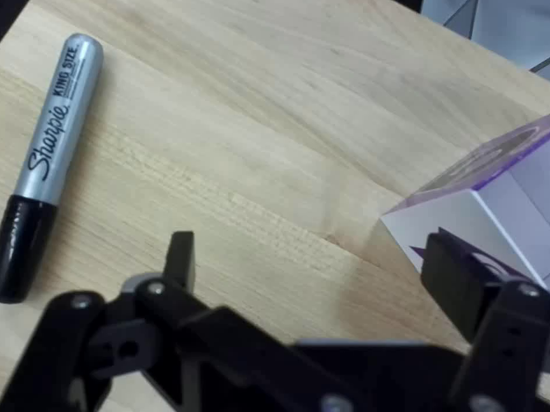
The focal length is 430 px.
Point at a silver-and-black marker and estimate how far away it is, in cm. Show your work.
Pixel: (28, 219)
Edge pixels: (1, 302), (89, 36)
Size in pixels = sqrt((89 - 1)^2 + (302 - 36)^2) = 280 px
Actual size ≈ 13.8 cm
Depth = focal length * actual size / size in pixels = 430 * 13.8 / 280 = 21.2 cm
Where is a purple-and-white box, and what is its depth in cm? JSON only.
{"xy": [513, 199], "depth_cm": 24.0}
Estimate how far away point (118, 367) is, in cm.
11.4
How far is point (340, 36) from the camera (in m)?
0.250
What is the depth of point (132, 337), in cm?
11.3
